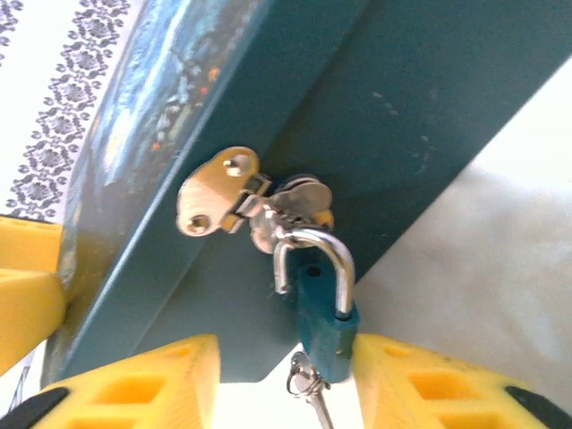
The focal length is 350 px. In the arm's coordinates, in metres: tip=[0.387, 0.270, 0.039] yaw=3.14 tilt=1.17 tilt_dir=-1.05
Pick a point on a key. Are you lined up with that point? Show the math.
Key: pixel (305, 377)
Where the gripper would land, going straight down: (310, 353)
Offset right in the image ≈ -0.022 m
Offset up in the image ≈ -0.005 m
Image right, in the arm's axes = (cos(yaw), sin(yaw)) = (cos(3.14), sin(3.14)) = (-1.000, 0.002)
Image up, in the arm's axes = (-sin(yaw), cos(yaw)) = (-0.002, -1.000)
Move = offset right * image right + offset up * image up = -0.022 * (-1.000, 0.002) + (-0.005) * (-0.002, -1.000) = (0.022, 0.005) m
New position = tip + move = (0.387, 0.270) + (0.022, 0.005) = (0.409, 0.275) m
Length of the move = sqrt(0.022^2 + 0.005^2) = 0.023 m
Lined up (within 0.02 m)? 0.023 >= 0.02, so no
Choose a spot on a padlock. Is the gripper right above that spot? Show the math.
Padlock: pixel (328, 316)
Where the gripper would land, going straight down: (310, 353)
Offset right in the image ≈ 0.014 m
Offset up in the image ≈ 0.007 m
Image right, in the arm's axes = (cos(yaw), sin(yaw)) = (cos(3.14), sin(3.14)) = (-1.000, 0.002)
Image up, in the arm's axes = (-sin(yaw), cos(yaw)) = (-0.002, -1.000)
Move = offset right * image right + offset up * image up = 0.014 * (-1.000, 0.002) + 0.007 * (-0.002, -1.000) = (-0.014, -0.007) m
New position = tip + move = (0.387, 0.270) + (-0.014, -0.007) = (0.373, 0.263) m
Length of the move = sqrt((-0.014)^2 + (-0.007)^2) = 0.016 m
Lined up (within 0.02 m)? 0.016 < 0.02, so yes
